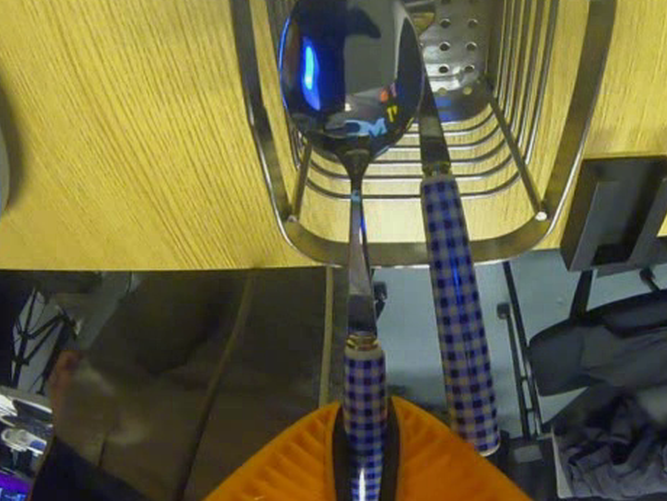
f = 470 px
With the spot at pixel [205, 154] set to zero depth, the spot at pixel [237, 282] sits at 35cm.
Depth-wise, of the spot at pixel [325, 295] and the spot at pixel [173, 475], the nearer is the spot at pixel [173, 475].
The nearer to the camera, of the spot at pixel [189, 218] and the spot at pixel [102, 356], is the spot at pixel [189, 218].
The spot at pixel [277, 323] has a depth from the camera of 51cm.
From the spot at pixel [205, 154] to the spot at pixel [102, 356] it is 38cm.
The straight-line distance between the spot at pixel [173, 475] and the spot at pixel [325, 295] is 29cm.
